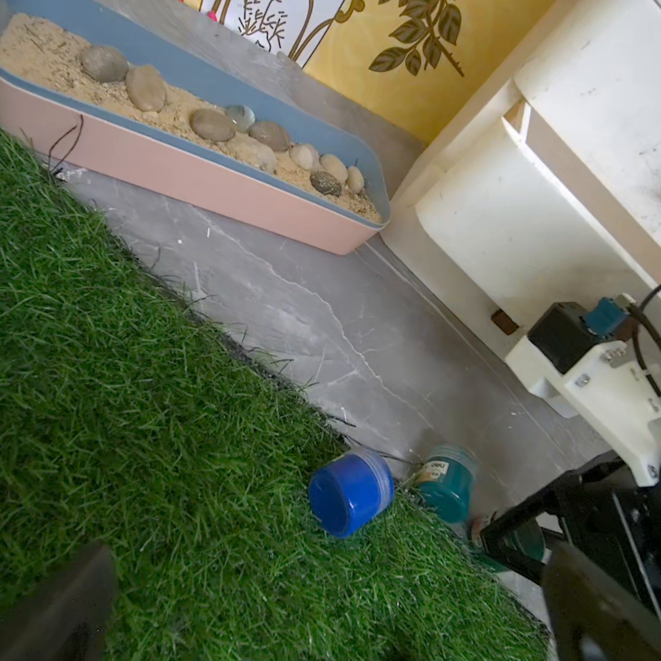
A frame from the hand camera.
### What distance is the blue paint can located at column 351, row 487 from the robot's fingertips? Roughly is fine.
roughly 0.12 meters

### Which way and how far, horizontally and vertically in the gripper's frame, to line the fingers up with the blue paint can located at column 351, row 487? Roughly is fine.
0.01 meters to the right / 0.08 meters down

